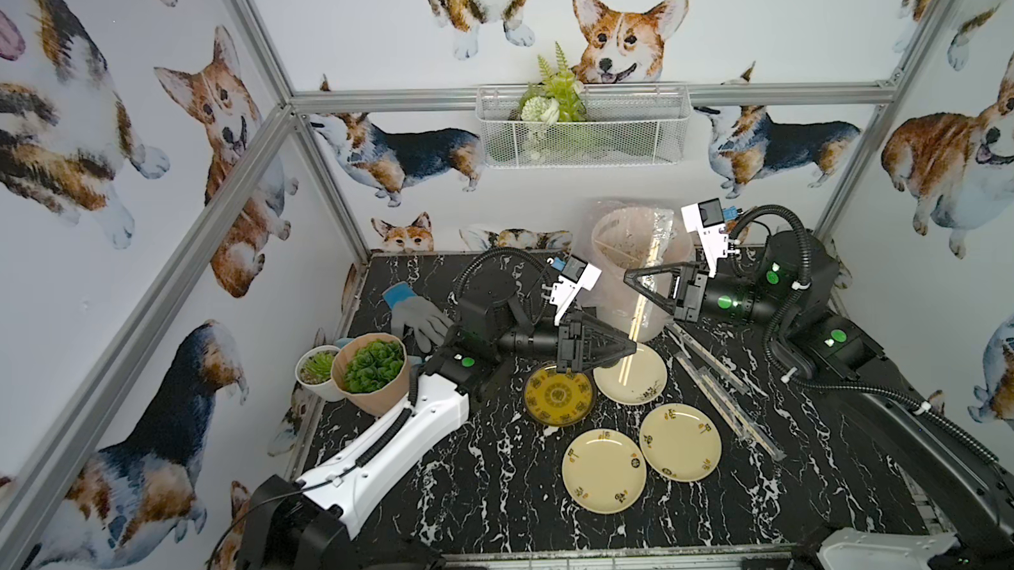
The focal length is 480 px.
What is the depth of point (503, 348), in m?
0.618
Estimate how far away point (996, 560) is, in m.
0.402
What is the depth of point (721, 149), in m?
1.080
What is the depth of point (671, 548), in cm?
80.3
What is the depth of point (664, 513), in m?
0.833
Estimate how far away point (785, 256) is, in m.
0.493
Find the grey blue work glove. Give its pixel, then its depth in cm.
(428, 325), 106.4 cm
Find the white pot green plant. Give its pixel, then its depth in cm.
(313, 364), 90.1 cm
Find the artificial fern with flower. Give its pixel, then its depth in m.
(554, 116), 0.831 m
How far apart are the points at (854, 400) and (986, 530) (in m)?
0.139
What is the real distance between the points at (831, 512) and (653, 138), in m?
0.737
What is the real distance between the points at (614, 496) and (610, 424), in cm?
13.9
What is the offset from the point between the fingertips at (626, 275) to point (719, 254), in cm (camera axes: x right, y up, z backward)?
10.9, 2.4, 3.7
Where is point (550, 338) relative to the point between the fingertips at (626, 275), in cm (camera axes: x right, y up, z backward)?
-9.7, -8.1, 0.4
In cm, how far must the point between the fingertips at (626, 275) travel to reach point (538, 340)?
14.1
